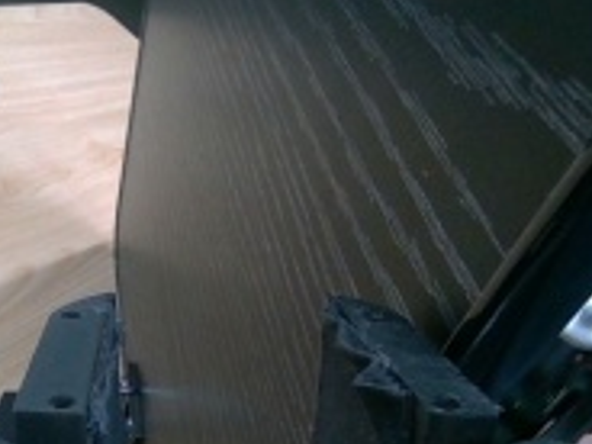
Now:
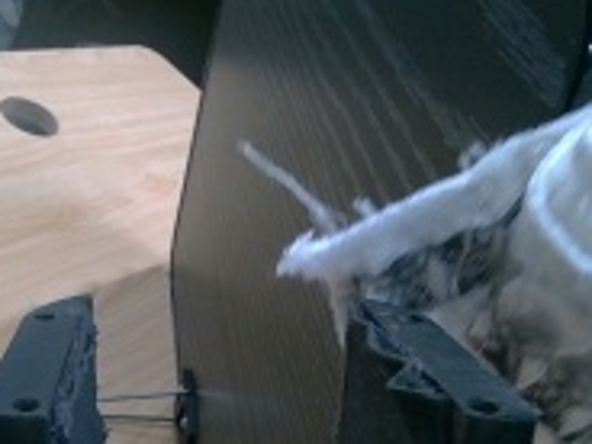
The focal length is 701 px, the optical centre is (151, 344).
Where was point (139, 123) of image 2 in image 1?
[83, 87]
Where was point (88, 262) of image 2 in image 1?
[22, 242]
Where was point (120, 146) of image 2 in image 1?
[61, 112]
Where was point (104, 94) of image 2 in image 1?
[43, 55]
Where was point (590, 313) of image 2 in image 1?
moved
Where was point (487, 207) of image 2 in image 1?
moved
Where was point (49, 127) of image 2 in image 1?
out of view
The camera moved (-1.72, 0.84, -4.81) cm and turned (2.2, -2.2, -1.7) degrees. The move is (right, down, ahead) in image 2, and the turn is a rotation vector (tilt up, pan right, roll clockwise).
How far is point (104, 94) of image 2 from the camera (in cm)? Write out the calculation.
In image 1: (43, 55)
Lens distortion: small
Corrected for the turn = (43, 55) rotated by (-2.2, 2.2, 1.7) degrees = (80, 85)
Parallax in x = 80 - 104 = -24 px
Pixels from centre = 80 - 151 = -71 px
Depth = (focal length × move right - pixels from centre × move ahead) / parallax = (701 × (-1.72) - (-71) × (-4.81)) / (-24) = (-1205.72 - 341.51) / (-24) = -1547.23 / (-24) = 64.5 cm
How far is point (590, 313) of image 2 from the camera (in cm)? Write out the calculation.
In image 1: it moved, so can't triangulate
Estimated depth ≈ 11.5 cm
